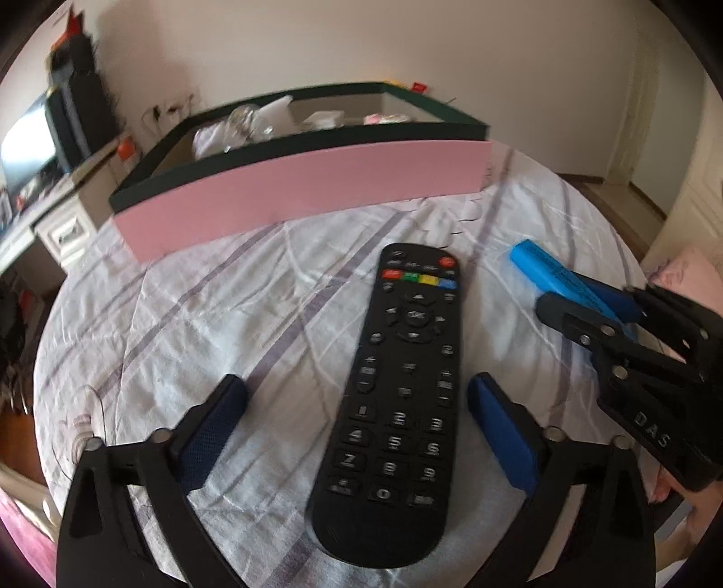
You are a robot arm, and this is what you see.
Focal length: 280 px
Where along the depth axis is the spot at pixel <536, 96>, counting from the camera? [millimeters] 1134 millimeters
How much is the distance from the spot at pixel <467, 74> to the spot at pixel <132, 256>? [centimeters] 160.7 centimeters
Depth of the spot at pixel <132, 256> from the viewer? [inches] 6.6 inches
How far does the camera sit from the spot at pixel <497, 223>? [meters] 0.169 meters
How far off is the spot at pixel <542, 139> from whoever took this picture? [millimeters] 1402 millimeters
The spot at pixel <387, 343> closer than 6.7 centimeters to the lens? No
